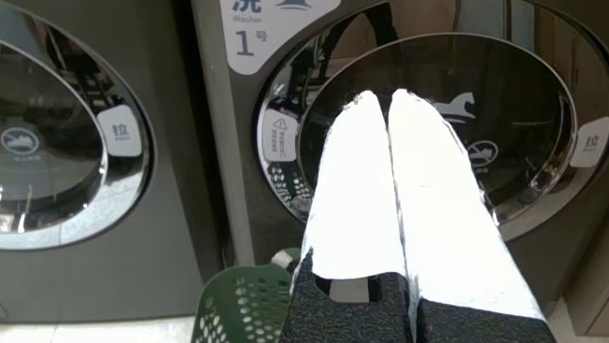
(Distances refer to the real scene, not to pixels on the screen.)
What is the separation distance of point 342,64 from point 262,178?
27.4 cm

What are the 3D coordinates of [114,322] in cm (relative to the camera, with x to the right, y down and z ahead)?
(-41.8, 33.4, 139.7)

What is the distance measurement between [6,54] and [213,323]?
572mm

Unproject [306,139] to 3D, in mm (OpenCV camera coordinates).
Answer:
(6, -49, 933)

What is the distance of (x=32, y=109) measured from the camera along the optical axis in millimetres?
939

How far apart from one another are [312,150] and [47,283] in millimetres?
672

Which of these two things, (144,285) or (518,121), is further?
(144,285)

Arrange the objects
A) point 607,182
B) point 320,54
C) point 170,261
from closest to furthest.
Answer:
point 320,54 < point 607,182 < point 170,261

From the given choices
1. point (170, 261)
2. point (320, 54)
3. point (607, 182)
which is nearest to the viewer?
point (320, 54)

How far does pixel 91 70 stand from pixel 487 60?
0.556m

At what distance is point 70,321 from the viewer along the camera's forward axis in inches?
54.57

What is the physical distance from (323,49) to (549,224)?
553 millimetres

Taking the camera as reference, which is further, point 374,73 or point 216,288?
point 216,288

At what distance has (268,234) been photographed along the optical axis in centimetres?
113.0

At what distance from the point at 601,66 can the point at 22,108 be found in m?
0.844

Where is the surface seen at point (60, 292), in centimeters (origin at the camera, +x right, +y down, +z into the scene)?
(-49.7, 24.5, 129.2)

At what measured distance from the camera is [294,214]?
1.064 m

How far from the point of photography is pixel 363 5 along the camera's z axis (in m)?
0.749

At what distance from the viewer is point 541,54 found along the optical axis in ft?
2.647

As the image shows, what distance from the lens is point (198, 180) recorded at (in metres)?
1.088

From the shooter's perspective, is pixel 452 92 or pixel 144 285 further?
pixel 144 285

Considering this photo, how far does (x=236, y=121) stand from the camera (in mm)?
920

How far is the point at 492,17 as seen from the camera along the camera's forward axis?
0.759 m
